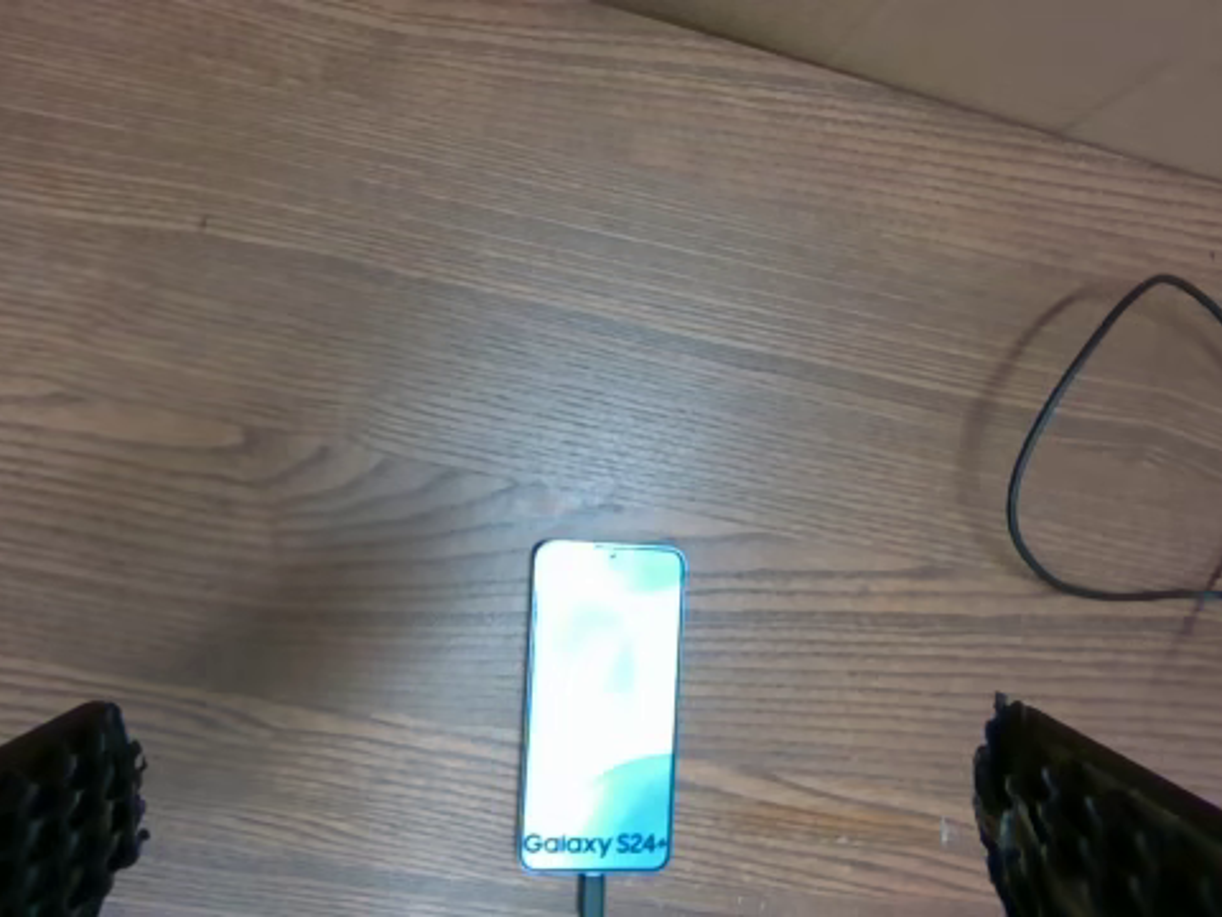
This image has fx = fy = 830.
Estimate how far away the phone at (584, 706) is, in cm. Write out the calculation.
Physical size ≈ 7.3 cm
Endpoints: (528, 704), (675, 711)
Size in the image = √((675 − 528)² + (711 − 704)²) = 147 px
Distance from the camera = focal length × physical size / size in the image = 830 × 7.3 / 147 = 41.2 cm
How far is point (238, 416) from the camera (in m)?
0.388
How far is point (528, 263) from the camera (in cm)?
41.5
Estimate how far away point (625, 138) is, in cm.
42.7
